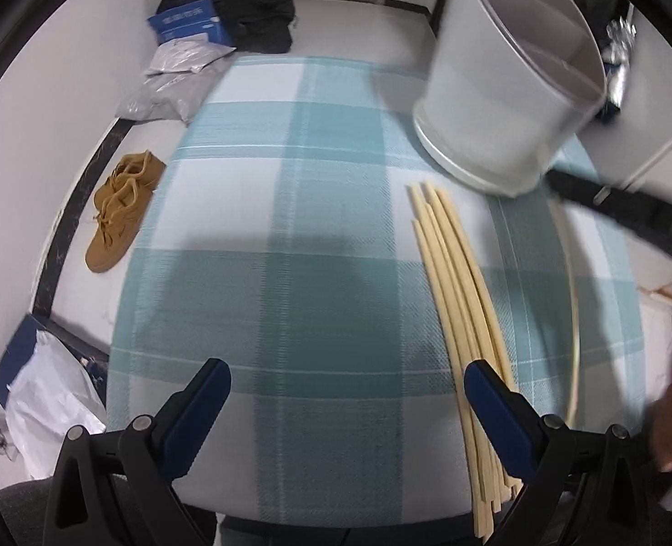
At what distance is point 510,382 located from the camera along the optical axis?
0.128 metres

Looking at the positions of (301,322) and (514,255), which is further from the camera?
(514,255)

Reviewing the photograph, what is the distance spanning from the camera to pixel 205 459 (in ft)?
0.345

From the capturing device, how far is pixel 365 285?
14.7cm

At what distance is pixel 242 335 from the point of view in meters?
0.131

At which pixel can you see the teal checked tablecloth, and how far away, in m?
[300,247], 0.151 m

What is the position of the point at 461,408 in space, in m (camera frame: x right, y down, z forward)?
(0.066, 0.071, 0.124)

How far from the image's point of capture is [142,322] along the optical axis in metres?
0.127

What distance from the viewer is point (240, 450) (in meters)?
0.110

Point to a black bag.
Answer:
(255, 11)

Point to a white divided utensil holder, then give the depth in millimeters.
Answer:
(510, 89), 99 millimeters

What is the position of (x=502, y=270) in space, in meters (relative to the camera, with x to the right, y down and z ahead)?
(0.107, -0.002, 0.157)

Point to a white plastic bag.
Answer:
(51,412)

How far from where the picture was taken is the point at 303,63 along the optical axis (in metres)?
0.227

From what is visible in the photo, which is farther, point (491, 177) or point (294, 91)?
point (294, 91)

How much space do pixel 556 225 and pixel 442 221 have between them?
0.388 ft

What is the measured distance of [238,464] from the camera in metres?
0.107

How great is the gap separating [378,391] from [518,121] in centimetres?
16.4

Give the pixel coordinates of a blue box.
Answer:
(190, 21)

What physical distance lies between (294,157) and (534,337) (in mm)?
196

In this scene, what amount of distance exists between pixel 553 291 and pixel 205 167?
257 mm

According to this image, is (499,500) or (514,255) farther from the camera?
(514,255)
